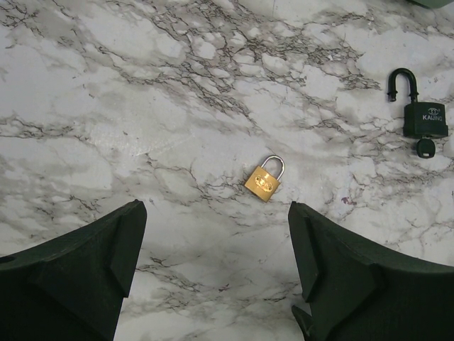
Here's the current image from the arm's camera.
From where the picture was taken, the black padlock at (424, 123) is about 15 in away.
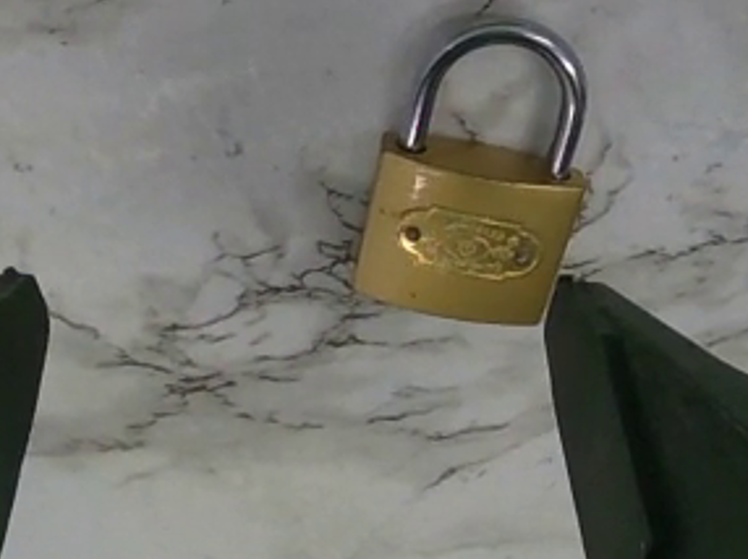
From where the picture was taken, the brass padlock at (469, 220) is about 7 in away.
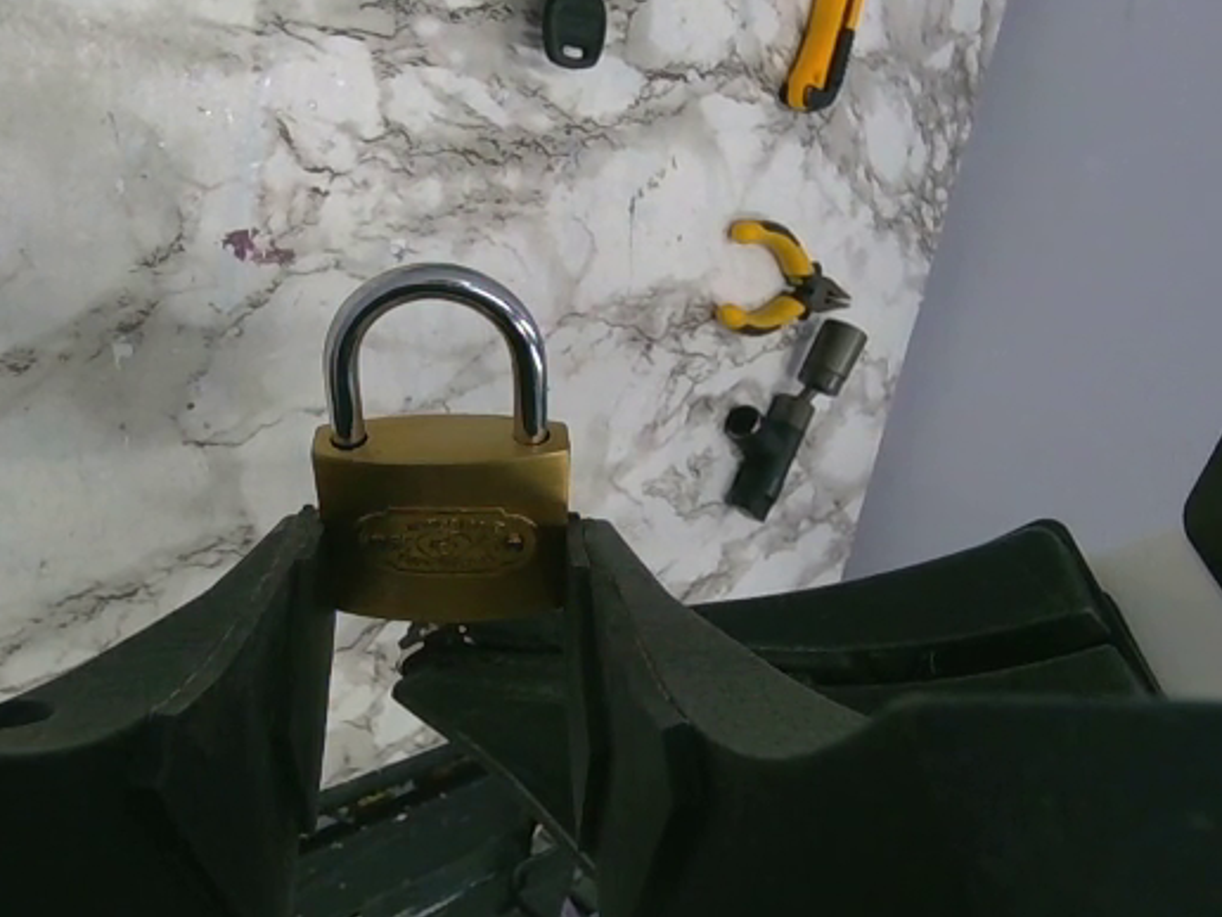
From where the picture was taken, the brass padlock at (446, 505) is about 5 in away.
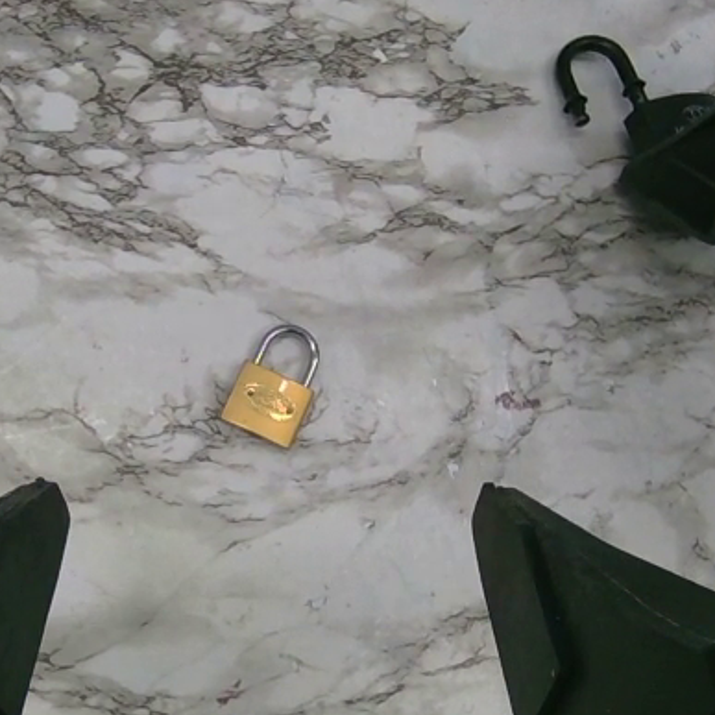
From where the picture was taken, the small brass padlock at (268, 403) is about 13 in away.
